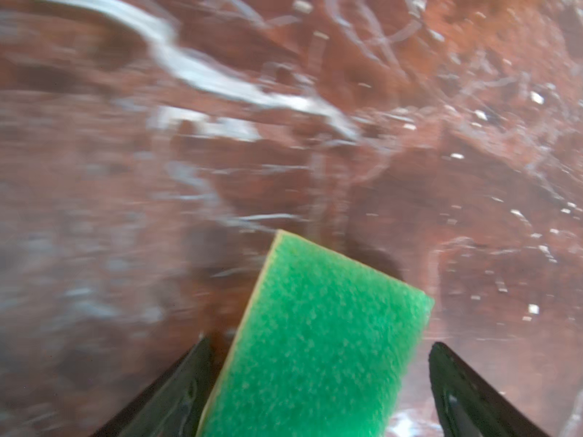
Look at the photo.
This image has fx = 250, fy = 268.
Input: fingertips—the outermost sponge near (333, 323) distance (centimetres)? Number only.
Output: 1.6
